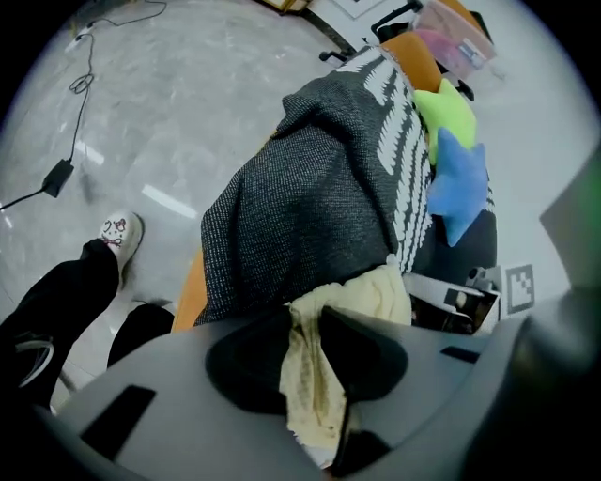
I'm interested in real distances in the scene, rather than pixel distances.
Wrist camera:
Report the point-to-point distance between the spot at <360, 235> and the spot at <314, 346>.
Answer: The estimated distance from the spot at <314, 346> to the spot at <360, 235> is 113 mm.
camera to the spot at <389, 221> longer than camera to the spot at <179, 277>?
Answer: yes
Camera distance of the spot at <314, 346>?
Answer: From the viewpoint of this photo, the spot at <314, 346> is 93 mm away.
